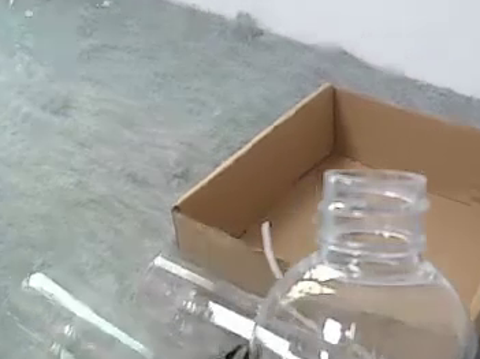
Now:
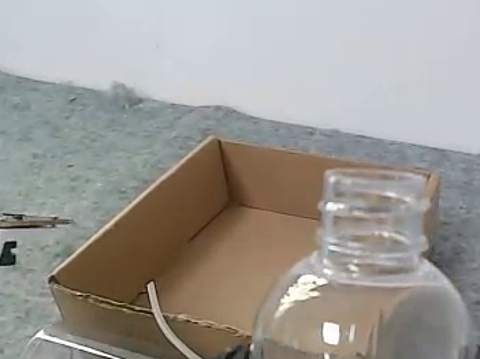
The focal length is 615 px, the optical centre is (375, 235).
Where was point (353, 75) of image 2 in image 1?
[476, 35]
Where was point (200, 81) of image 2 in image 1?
[320, 21]
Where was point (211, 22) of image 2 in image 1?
out of view
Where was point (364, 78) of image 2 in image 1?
out of view
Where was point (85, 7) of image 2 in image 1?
out of view
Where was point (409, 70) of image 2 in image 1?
out of view
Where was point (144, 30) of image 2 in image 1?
out of view
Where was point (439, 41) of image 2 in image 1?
out of view
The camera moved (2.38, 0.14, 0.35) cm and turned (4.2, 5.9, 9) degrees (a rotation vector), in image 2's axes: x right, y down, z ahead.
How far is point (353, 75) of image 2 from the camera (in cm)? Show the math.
Same point in image 1: (476, 35)
Lens distortion: small
Corrected for the turn = (476, 35) rotated by (-4.2, -5.9, -9) degrees = (383, 77)
Disparity in x = 383 − 353 = 30 px
Pixels from centre = 383 − 375 = 8 px
Depth = (focal length × move right − pixels from centre × move ahead) ÷ disparity = (615 × 2.38 − 8 × 0.35) ÷ 30 = (1463.7 − 2.8) ÷ 30 = 1460.9 ÷ 30 = 48.7 cm
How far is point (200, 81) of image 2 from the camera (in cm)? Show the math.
Same point in image 1: (320, 21)
Lens distortion: small
Corrected for the turn = (320, 21) rotated by (-4.2, -5.9, -9) degrees = (228, 83)
Disparity in x = 228 − 200 = 28 px
Pixels from centre = 228 − 375 = -147 px
Depth = (focal length × move right − pixels from centre × move ahead) ÷ disparity = (615 × 2.38 − (-147) × 0.35) ÷ 28 = (1463.7 − (-51.45)) ÷ 28 = 1515.15 ÷ 28 = 54.1 cm
